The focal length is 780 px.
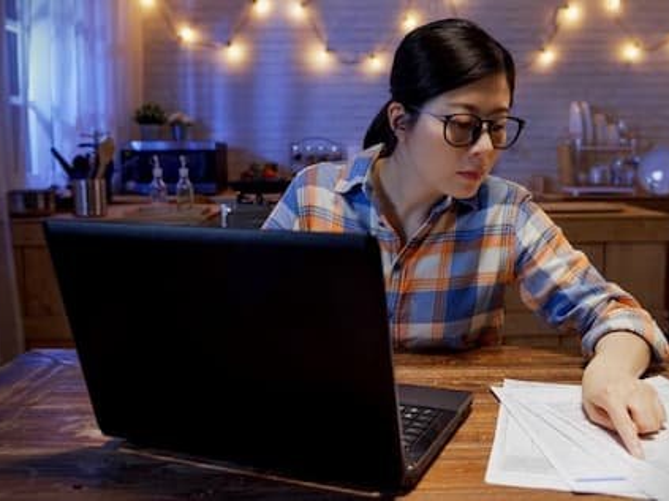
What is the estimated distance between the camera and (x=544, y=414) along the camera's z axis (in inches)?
36.8

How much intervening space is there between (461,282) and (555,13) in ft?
12.3

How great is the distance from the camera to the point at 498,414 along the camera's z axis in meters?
0.95

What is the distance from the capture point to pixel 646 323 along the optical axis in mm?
1148

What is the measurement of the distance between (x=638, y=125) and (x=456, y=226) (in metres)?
3.80

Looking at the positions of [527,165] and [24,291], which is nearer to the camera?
[24,291]

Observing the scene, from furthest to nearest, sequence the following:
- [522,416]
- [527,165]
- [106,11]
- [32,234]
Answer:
[527,165], [106,11], [32,234], [522,416]

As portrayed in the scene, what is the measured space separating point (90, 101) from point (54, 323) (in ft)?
4.81

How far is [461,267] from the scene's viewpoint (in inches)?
55.2

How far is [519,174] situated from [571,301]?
3.65 m

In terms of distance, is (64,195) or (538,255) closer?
(538,255)

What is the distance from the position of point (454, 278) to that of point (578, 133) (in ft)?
11.4

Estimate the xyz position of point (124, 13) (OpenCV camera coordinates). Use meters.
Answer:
(-1.16, -1.31, 4.36)

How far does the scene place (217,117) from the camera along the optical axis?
187 inches

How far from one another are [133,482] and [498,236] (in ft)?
2.76

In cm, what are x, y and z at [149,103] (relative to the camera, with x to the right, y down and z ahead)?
(-110, -88, 469)

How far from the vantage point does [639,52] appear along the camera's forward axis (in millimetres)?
4697

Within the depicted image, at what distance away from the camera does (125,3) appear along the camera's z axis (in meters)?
4.42

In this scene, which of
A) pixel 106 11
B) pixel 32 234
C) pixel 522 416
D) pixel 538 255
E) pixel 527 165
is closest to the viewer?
pixel 522 416

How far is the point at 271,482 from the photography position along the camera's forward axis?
76 centimetres

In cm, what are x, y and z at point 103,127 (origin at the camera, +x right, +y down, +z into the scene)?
(-116, -62, 399)

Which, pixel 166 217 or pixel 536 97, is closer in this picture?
pixel 166 217

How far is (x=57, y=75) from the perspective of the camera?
3.45 m
